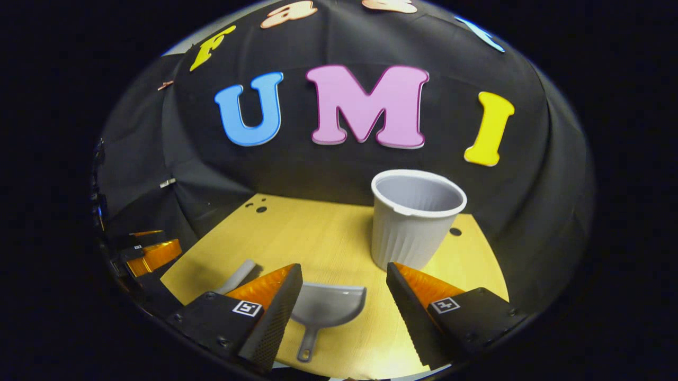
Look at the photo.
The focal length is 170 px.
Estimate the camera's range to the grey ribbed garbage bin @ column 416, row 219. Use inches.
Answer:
12
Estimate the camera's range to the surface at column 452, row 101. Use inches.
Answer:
14
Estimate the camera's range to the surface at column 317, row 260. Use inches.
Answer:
21
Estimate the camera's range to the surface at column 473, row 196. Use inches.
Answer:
22
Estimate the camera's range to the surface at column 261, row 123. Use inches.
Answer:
21
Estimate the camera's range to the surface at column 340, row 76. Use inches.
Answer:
15
